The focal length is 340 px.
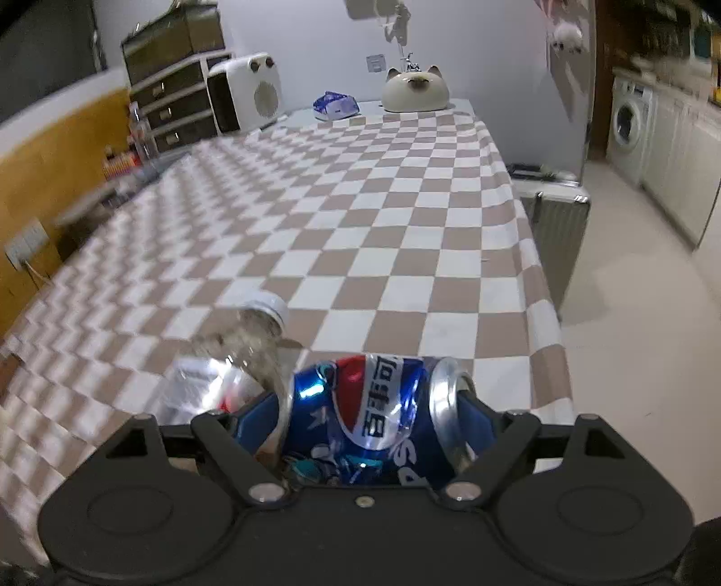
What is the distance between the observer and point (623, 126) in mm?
1770

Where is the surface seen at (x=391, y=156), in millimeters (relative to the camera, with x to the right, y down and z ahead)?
(37, -242, 480)

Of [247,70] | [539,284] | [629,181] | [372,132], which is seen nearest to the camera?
[539,284]

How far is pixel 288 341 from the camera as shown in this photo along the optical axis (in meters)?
0.245

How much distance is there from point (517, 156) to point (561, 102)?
248mm

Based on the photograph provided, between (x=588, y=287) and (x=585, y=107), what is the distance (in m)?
0.787

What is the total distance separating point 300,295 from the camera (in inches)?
11.01

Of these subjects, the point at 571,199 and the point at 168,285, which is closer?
the point at 168,285

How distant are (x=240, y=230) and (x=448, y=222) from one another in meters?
0.244

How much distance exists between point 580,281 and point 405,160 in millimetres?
1207

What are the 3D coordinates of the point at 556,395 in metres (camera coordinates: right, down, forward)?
(0.112, 0.049, 0.173)

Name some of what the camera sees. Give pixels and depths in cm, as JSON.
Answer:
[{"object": "dented blue can", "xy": [367, 419], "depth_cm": 12.5}]

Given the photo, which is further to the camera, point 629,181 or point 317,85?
point 629,181

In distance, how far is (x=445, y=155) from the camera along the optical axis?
46.3 cm

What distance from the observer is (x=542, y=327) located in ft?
0.687

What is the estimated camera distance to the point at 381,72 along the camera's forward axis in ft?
2.697

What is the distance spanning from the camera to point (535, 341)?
20.6cm

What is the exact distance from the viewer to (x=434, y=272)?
278 mm
